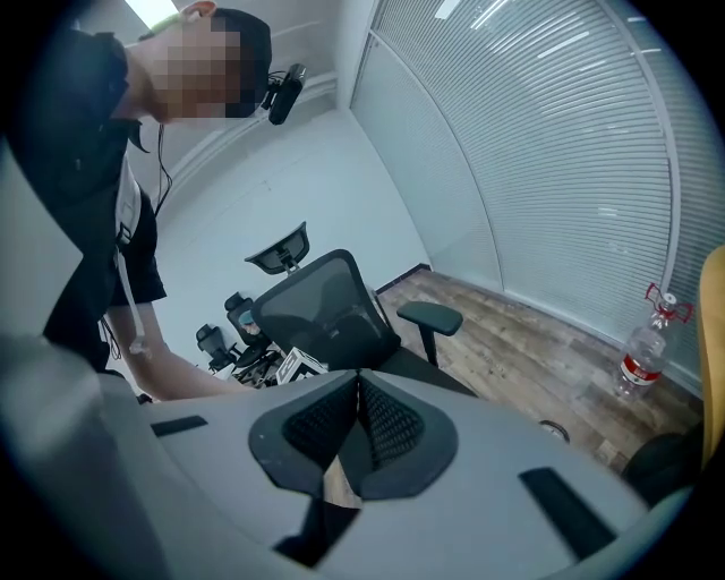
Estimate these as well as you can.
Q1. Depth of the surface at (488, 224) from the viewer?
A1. Approx. 103.0 cm.

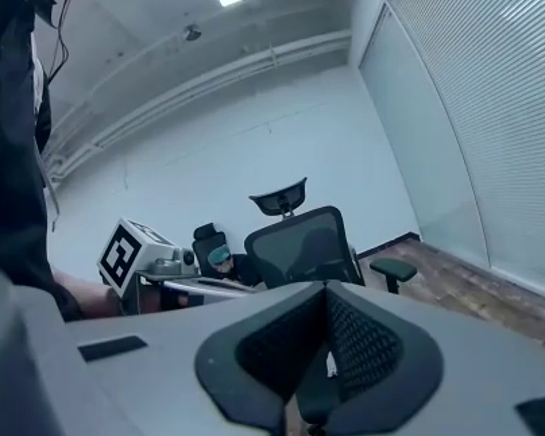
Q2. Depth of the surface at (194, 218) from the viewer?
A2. Approx. 299.4 cm.

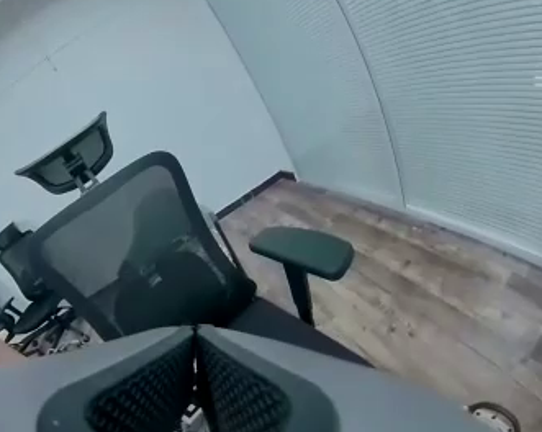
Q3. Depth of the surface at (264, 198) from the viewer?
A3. Approx. 241.7 cm.

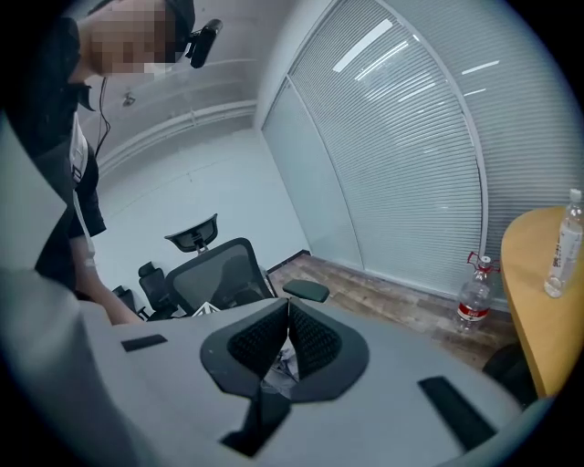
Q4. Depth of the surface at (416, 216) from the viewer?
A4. Approx. 77.5 cm.

